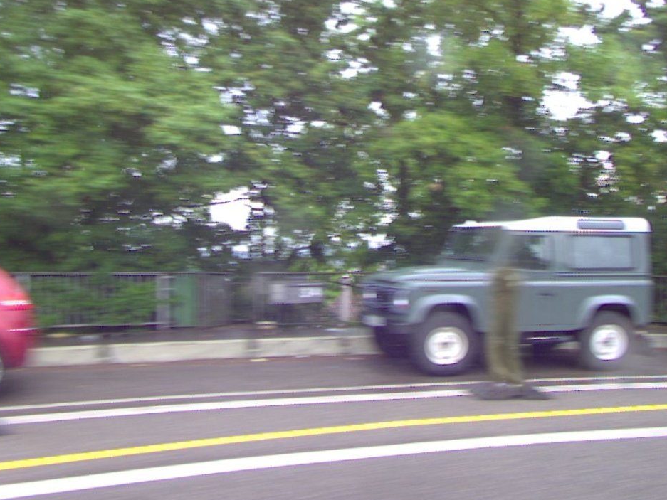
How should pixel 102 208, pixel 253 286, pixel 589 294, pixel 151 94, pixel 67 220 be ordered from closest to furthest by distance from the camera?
pixel 589 294
pixel 151 94
pixel 67 220
pixel 102 208
pixel 253 286

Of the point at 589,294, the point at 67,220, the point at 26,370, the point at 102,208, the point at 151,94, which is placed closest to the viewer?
the point at 26,370

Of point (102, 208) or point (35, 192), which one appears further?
point (102, 208)

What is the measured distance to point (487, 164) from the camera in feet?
36.9

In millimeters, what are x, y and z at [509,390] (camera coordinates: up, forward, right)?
(-1420, 7518, 1841)

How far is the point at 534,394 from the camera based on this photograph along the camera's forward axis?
7.52m

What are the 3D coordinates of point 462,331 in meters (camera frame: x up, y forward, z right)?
(-0.90, 8.21, 1.48)

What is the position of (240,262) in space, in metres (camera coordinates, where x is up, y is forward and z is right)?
(-0.30, 17.03, -2.28)

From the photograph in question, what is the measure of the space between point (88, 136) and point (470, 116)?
6683 millimetres

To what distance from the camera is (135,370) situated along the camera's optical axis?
903 cm

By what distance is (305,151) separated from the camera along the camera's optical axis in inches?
547

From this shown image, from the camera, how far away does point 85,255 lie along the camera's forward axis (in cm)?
1151

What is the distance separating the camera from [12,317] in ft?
21.7

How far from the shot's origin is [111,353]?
8.90 metres

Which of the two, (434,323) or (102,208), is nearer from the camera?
(434,323)

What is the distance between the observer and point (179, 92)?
11282 mm

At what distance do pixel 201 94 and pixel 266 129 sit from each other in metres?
2.48

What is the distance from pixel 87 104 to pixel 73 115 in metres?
0.30

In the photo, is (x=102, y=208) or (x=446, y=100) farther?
(x=446, y=100)

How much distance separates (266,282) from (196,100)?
14.7 ft

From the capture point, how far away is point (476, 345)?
29.5 ft

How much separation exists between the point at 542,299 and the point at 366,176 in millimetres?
4679

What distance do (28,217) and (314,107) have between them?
5271mm
